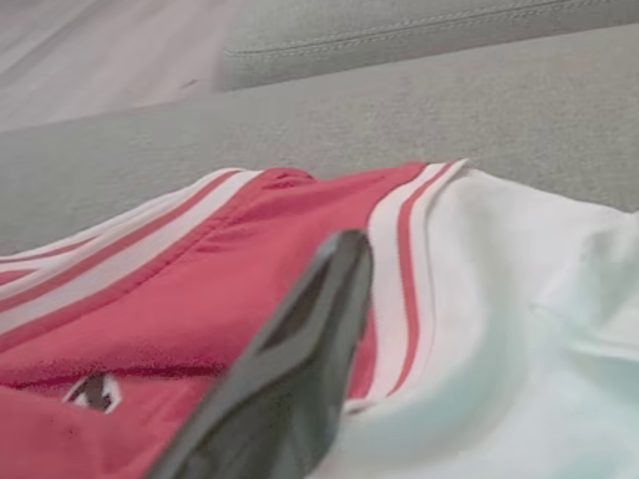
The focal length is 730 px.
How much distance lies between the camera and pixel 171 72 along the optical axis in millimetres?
1574

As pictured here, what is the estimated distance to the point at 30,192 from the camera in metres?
0.352

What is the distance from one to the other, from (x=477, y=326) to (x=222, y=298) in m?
0.078

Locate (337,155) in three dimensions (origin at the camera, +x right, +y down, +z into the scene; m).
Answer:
(0.007, -0.033, 0.291)

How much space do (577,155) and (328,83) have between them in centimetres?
17.8

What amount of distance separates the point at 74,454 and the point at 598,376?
0.118m

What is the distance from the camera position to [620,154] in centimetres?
23.3

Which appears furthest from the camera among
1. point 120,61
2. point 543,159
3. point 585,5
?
point 120,61

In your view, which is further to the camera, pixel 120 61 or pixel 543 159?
pixel 120 61

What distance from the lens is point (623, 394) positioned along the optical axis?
0.146 m

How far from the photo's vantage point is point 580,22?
494 millimetres

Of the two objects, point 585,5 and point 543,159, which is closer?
point 543,159

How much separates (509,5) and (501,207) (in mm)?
353

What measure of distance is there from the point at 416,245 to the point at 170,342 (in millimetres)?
69

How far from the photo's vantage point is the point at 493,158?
253 mm

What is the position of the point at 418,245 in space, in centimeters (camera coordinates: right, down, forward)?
(2.5, 0.2, 19.0)

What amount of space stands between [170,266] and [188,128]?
0.473 feet

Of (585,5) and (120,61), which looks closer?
(585,5)

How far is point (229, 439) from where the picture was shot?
80mm

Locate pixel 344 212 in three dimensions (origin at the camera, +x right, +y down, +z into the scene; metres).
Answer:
(0.008, -0.008, 0.224)

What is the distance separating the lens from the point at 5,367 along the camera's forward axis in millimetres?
225

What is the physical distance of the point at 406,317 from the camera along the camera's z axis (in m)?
0.176

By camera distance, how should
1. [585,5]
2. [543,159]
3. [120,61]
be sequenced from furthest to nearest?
[120,61], [585,5], [543,159]
